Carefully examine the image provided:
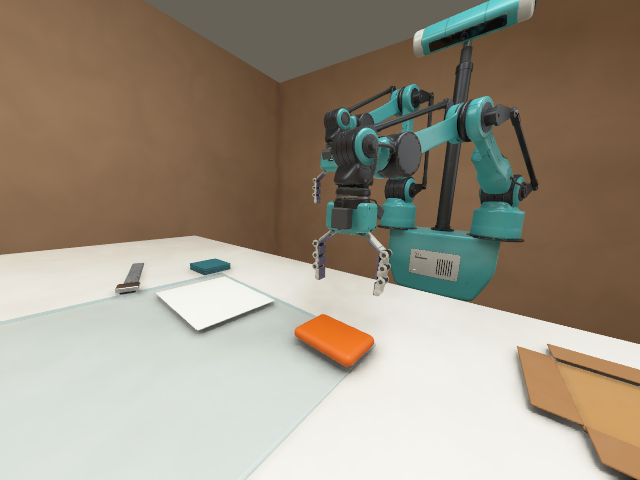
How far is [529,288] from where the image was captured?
69.51 inches

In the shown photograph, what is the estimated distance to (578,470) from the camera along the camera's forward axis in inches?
9.59

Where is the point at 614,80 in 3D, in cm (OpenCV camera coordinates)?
(181.5, -98.3, 142.1)

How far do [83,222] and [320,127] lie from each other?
230.0cm

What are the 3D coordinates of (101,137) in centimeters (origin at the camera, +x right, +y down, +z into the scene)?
(-158.4, -74.3, 167.2)

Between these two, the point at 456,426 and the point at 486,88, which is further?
the point at 486,88

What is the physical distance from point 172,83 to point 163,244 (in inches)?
64.51

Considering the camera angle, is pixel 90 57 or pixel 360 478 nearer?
pixel 360 478

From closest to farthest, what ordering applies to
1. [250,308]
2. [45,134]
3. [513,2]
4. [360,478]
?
1. [360,478]
2. [250,308]
3. [513,2]
4. [45,134]

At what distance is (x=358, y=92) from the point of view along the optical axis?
2355 mm

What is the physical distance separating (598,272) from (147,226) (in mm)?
3397

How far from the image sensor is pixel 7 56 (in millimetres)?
1313

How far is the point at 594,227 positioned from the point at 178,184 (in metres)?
3.223

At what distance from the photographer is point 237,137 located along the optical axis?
8.377ft

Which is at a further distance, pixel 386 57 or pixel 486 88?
pixel 386 57

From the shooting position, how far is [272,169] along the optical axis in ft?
9.932

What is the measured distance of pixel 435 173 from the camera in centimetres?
204.1

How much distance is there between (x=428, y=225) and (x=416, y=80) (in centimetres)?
128.9

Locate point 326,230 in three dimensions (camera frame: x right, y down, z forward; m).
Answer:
(0.078, -0.115, 2.779)

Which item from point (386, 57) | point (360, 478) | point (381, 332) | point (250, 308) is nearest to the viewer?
point (360, 478)

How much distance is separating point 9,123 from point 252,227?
1.895 meters

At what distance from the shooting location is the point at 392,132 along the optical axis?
87.00 inches

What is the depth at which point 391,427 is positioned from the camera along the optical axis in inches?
11.06
